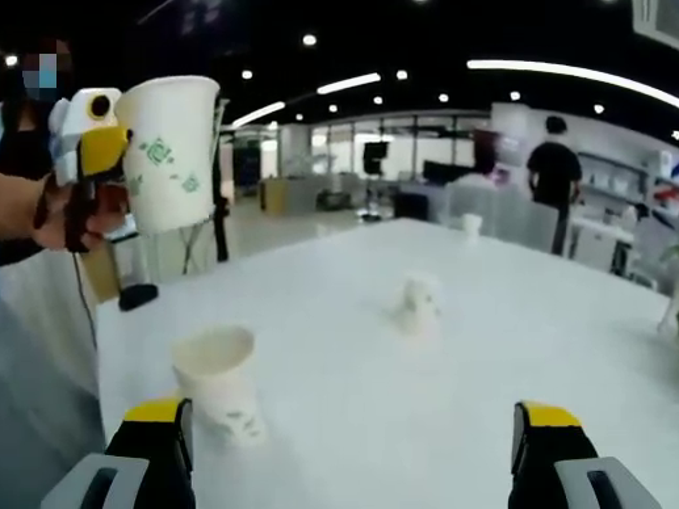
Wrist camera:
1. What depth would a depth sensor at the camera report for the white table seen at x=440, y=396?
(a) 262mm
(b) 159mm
a
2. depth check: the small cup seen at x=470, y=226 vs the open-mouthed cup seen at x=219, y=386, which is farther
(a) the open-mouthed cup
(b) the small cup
b
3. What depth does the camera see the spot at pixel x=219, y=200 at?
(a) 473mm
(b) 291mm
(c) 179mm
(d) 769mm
d
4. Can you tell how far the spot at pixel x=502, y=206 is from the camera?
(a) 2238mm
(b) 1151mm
b
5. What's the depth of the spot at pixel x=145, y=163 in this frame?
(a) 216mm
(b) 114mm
b
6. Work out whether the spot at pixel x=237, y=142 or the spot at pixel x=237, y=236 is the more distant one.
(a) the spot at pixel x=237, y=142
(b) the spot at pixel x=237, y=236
a
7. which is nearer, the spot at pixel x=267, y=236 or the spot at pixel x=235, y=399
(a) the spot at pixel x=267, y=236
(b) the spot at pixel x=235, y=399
b
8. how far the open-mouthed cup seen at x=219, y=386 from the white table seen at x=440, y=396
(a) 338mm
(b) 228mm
b
